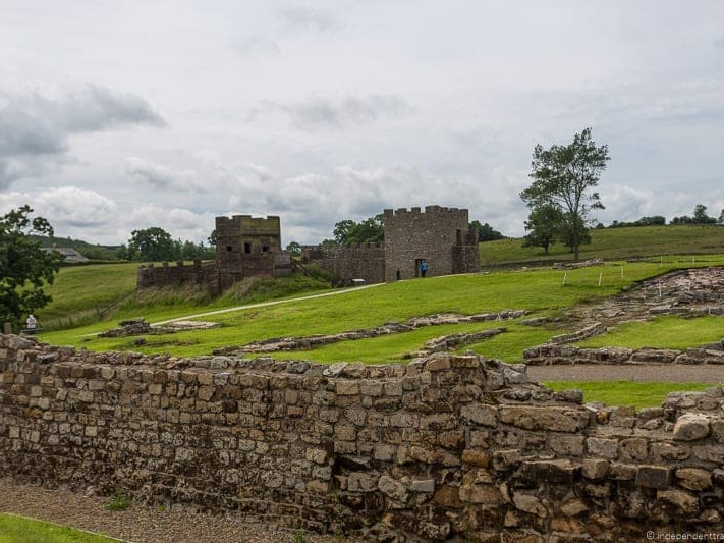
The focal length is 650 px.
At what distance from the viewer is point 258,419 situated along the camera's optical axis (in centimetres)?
1012

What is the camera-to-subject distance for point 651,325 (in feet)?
75.8

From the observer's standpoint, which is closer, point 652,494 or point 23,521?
point 652,494

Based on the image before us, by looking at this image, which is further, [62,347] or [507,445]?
[62,347]

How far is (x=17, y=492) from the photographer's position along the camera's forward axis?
11.9m

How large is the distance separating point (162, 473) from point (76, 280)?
73.4 meters

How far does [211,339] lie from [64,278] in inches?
2315

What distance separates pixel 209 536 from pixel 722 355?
13825mm

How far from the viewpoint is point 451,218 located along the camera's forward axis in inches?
2311

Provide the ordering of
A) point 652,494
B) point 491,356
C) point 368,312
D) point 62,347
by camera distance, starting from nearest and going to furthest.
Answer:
point 652,494
point 62,347
point 491,356
point 368,312

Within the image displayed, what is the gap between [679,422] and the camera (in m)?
7.32

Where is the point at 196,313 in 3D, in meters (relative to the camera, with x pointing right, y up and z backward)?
(-12.22, -3.08, -48.00)

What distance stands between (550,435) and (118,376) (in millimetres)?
7478

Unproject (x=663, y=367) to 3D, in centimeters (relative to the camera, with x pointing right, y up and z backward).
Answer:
(780, -248, -1675)

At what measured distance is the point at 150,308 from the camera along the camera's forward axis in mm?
55687

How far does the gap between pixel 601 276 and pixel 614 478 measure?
32.1 meters

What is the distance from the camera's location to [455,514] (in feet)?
27.9

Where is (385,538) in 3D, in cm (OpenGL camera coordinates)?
(32, -367, -895)

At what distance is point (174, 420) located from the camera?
1088cm

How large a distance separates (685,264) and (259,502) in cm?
3583

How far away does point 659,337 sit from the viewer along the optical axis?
2031 centimetres

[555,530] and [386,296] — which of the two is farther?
[386,296]

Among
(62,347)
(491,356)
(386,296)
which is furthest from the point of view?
(386,296)
